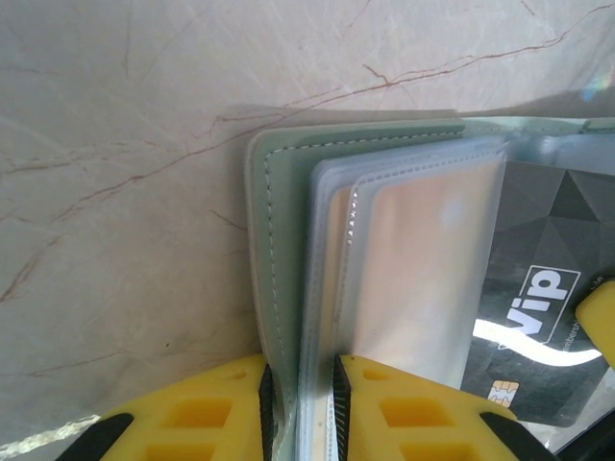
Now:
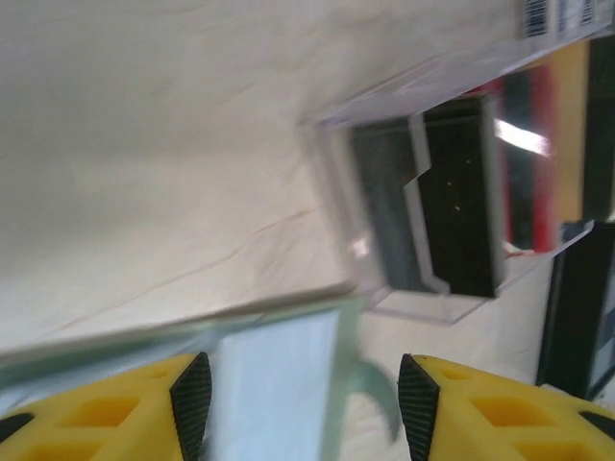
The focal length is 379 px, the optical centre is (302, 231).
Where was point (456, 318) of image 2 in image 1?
out of view
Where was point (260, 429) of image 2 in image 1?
hidden
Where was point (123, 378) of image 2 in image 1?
on the gripper
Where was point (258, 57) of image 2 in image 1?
out of view
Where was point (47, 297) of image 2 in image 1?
[370, 26]
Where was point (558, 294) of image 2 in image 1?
out of view
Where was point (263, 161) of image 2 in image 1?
out of view
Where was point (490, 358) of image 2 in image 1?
out of view
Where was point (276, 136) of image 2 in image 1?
out of view
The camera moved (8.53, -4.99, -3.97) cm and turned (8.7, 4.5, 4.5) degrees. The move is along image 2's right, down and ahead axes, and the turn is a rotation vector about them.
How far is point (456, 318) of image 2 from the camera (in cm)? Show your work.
In image 1: out of view, so can't triangulate
Depth by eye ≈ 26.6 cm
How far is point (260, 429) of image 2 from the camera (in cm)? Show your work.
In image 1: hidden, so can't triangulate
Depth by eye ≈ 18.0 cm
